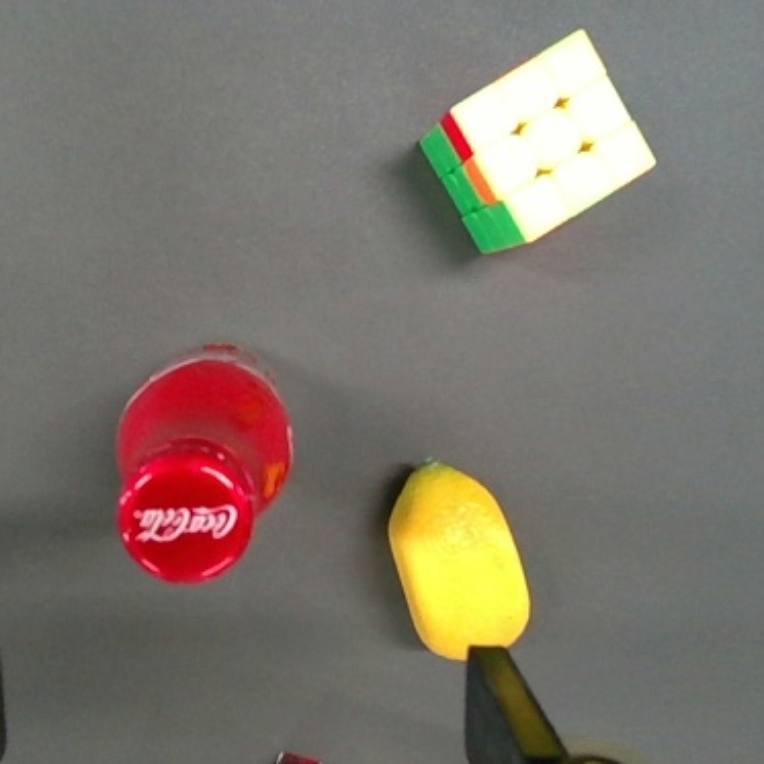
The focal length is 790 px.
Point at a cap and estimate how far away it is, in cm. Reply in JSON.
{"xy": [187, 500], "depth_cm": 15.5}
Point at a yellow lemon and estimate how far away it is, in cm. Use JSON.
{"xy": [451, 537], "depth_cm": 30.3}
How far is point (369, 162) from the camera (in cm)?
33.1
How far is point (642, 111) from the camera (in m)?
0.335
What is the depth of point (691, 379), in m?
0.349
